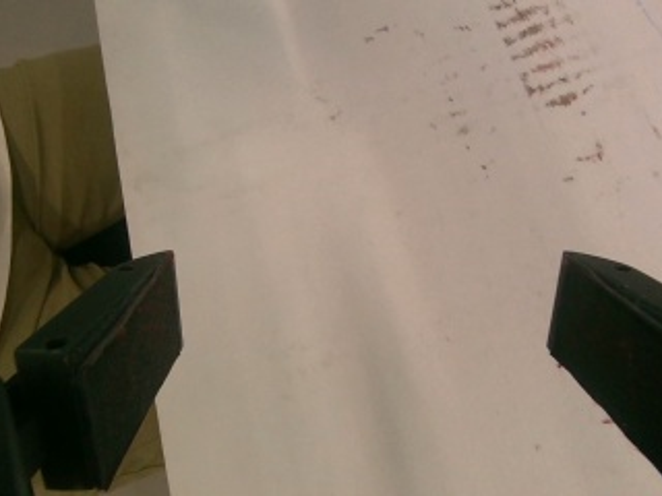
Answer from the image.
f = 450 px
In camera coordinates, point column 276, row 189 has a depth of 0.235 m.
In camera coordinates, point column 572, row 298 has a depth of 0.090 m.
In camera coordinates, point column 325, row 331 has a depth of 0.216 m.
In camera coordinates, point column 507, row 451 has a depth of 0.198 m.
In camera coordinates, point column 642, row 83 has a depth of 0.235 m.
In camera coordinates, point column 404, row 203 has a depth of 0.228 m.
